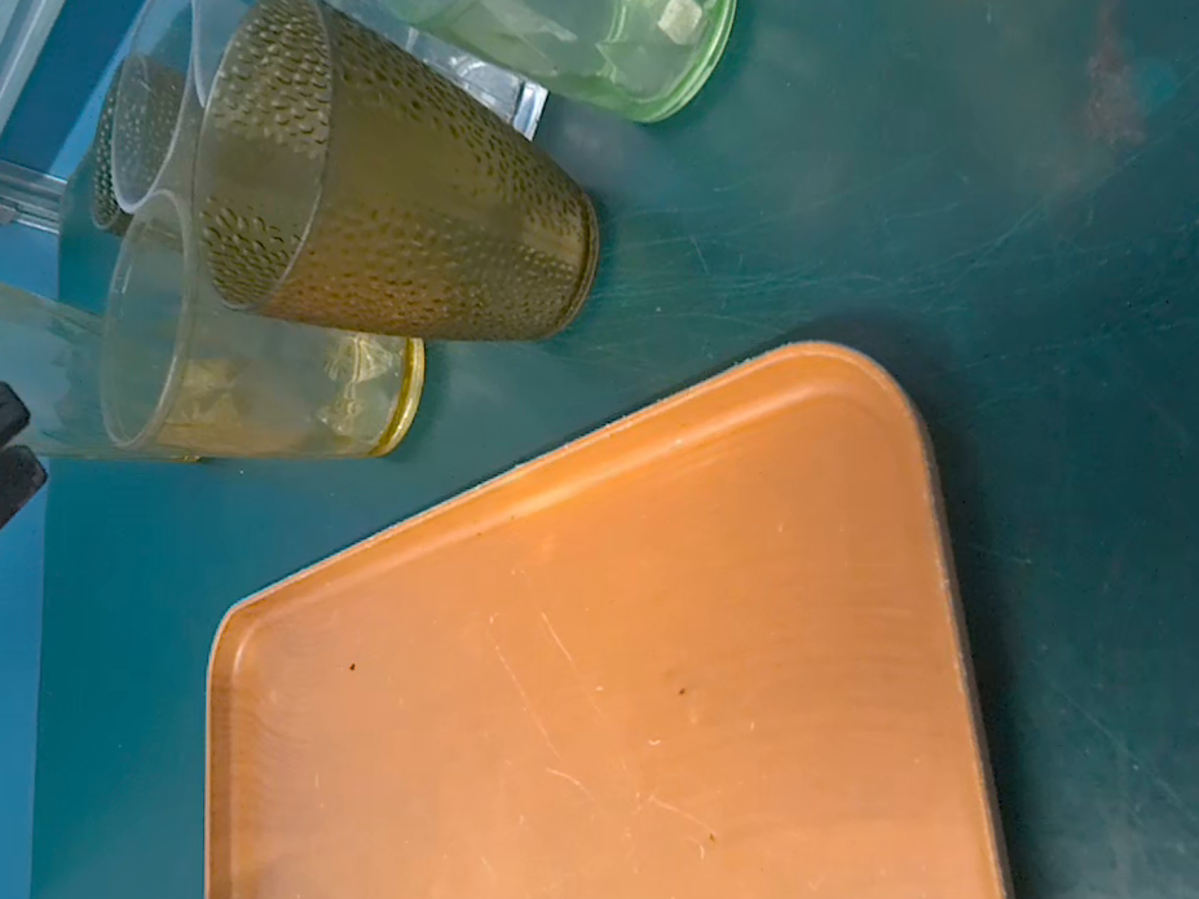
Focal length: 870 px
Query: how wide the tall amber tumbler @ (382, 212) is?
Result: Somewhere near 6.9 centimetres.
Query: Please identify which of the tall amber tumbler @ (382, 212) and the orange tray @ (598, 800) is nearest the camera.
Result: The nearer one is the tall amber tumbler.
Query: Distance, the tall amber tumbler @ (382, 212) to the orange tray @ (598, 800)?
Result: 16.0 centimetres
